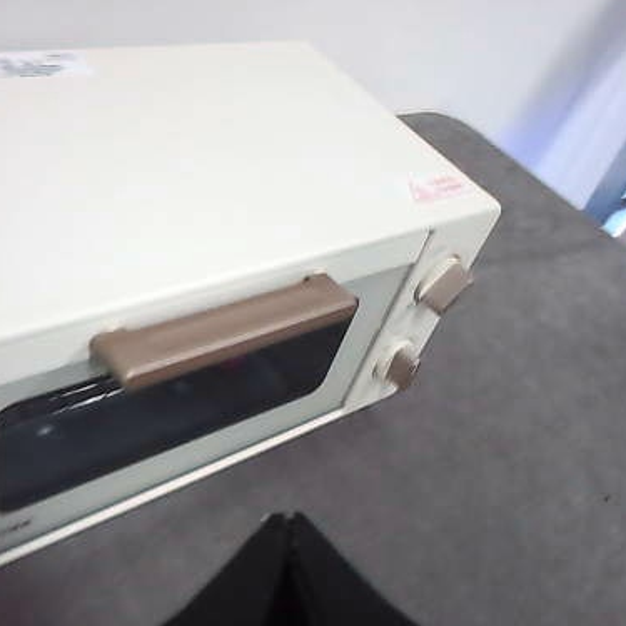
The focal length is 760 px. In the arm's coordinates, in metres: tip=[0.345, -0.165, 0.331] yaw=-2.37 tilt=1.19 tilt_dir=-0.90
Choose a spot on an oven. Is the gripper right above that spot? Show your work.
Oven: pixel (126, 269)
Going straight down, the gripper lands: below the image
Gap right in the image ~ -0.050 m
Gap up in the image ~ 0.209 m
Image right, in the arm's axes = (cos(yaw), sin(yaw)) = (cos(-2.37), sin(-2.37)) = (-0.717, -0.697)
Image up, in the arm's axes = (-sin(yaw), cos(yaw)) = (0.697, -0.717)
Move = gap right * image right + gap up * image up = -0.050 * (-0.717, -0.697) + 0.209 * (0.697, -0.717) = (0.182, -0.115) m
New position = tip + move = (0.345, -0.165) + (0.182, -0.115) = (0.527, -0.280) m
Distance to move = sqrt(0.182**2 + (-0.115)**2) = 0.215 m
Lined up (within 0.02 m)? 0.215 >= 0.02, so no
